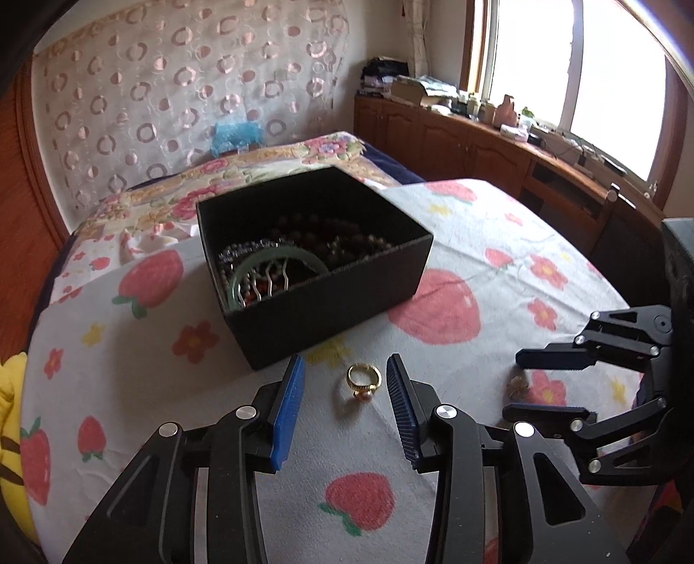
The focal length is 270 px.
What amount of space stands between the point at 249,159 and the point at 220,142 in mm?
757

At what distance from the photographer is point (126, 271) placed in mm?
204

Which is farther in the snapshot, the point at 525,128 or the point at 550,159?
the point at 525,128

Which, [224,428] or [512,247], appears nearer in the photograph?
[224,428]

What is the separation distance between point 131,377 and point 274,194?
0.184m

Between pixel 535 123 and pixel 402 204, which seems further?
pixel 535 123

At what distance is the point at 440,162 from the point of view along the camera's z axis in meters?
1.386

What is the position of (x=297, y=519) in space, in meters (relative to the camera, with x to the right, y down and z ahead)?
(-0.024, 0.111, 0.096)

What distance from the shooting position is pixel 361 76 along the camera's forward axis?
1.625 meters

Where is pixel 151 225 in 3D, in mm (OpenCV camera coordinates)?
(-695, -246, 738)

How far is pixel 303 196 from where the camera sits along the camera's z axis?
222 mm

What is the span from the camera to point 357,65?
1.532 metres

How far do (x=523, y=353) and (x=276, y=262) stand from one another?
0.189 metres

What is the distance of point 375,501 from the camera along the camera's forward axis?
4.10 inches

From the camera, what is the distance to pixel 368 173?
1.014 m

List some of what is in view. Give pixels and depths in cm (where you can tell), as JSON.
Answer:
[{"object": "green bangle", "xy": [243, 269]}, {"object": "cloth", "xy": [130, 391], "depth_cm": 12.9}, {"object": "black box", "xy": [317, 278]}, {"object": "gold ring", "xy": [363, 380]}]

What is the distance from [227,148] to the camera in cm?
150.6

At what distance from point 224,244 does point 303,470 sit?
0.180 meters
